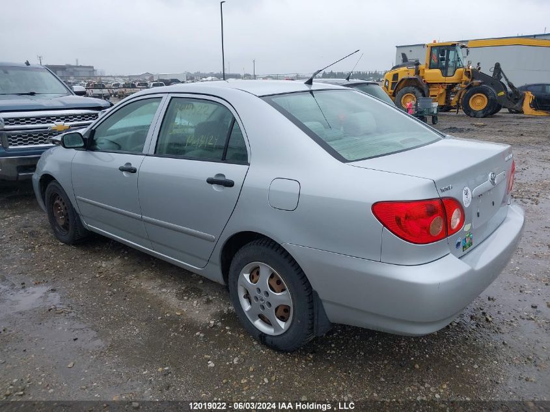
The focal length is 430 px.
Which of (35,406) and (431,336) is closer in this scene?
(35,406)

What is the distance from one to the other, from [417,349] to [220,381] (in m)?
1.26

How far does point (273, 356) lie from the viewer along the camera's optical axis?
273 cm

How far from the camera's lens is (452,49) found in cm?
1797

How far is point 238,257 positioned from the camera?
2.76m

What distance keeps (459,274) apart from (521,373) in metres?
0.90

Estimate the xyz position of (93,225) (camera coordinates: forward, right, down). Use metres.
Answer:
(4.12, -1.72, 0.18)

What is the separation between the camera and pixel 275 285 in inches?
104

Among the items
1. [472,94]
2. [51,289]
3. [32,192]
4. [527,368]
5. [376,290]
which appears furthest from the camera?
[472,94]

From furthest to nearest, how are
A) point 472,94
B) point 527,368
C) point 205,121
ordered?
point 472,94
point 205,121
point 527,368

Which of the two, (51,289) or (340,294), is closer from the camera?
(340,294)

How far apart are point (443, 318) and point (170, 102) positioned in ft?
7.91

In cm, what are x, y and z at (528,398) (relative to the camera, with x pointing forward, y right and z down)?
(233, 136, 103)

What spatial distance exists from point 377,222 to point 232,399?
1248mm

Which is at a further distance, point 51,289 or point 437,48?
point 437,48

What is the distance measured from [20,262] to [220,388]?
2846 mm

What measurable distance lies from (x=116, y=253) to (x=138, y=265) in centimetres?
42

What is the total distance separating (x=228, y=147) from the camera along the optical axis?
284cm

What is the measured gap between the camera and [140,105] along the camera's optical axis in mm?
3629

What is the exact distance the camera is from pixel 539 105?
19.4 metres

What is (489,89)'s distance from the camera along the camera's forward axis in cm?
1766

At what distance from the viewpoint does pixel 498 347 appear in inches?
109

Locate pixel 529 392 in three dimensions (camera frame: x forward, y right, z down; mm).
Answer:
(2375, 1390, 1016)
